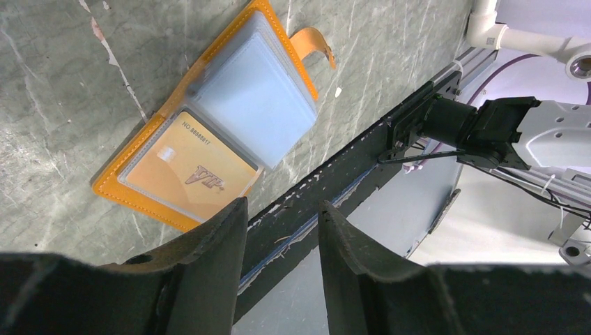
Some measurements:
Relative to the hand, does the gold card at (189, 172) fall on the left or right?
left
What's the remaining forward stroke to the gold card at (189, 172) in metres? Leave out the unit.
0.045
